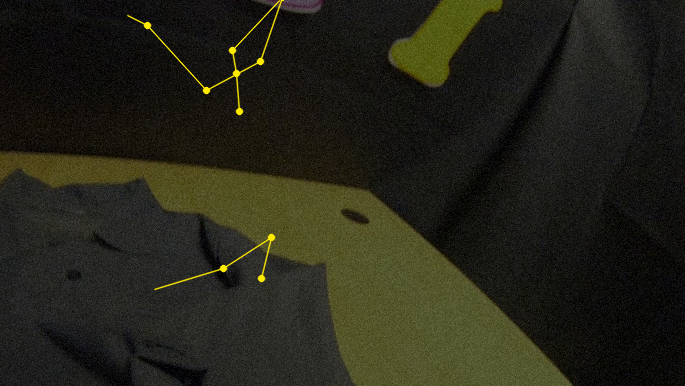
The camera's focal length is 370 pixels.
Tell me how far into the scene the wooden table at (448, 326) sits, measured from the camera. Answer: 43.3 centimeters
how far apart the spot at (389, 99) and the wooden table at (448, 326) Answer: 43.3 centimeters
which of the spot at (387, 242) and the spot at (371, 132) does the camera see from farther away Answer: the spot at (371, 132)
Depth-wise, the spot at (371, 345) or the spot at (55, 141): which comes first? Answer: the spot at (371, 345)
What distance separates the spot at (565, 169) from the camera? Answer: 61.3 centimeters
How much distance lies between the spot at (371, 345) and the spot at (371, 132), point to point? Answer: 45.2 centimeters
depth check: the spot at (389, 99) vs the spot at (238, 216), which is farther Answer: the spot at (389, 99)
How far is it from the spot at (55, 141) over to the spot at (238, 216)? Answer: 31.4 centimeters
